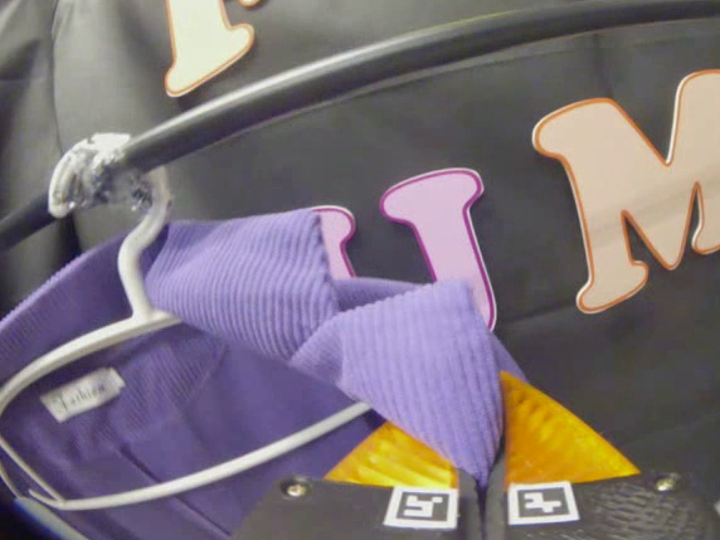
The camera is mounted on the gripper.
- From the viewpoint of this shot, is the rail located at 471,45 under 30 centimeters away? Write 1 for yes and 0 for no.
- 1
